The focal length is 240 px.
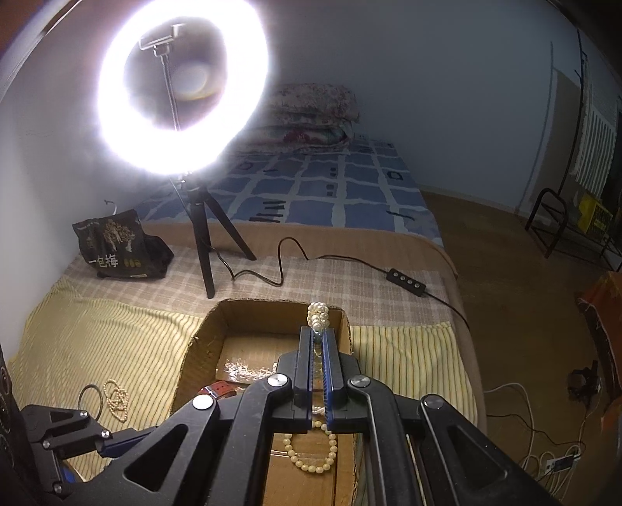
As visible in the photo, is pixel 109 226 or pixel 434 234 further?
pixel 434 234

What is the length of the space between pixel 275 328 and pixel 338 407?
0.247 metres

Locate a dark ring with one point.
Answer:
(89, 396)

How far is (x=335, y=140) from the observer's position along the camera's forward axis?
916mm

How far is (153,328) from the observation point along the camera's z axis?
316mm

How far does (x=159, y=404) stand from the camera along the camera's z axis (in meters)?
0.232

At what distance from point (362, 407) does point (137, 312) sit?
0.421 meters

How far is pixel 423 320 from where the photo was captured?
0.332 metres

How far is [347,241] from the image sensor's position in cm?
47.7

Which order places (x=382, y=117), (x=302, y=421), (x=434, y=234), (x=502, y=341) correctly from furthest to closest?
1. (x=382, y=117)
2. (x=502, y=341)
3. (x=434, y=234)
4. (x=302, y=421)

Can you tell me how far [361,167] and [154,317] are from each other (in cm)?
85.0

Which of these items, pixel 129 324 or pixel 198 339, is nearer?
pixel 198 339

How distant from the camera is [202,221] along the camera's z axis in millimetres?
340

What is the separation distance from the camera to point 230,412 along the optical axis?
0.066 metres

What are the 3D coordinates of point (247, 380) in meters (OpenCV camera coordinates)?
(-0.079, 0.135, 0.266)

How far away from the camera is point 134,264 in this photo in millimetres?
371

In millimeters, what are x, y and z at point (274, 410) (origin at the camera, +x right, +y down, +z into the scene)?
(-13, 47, 69)
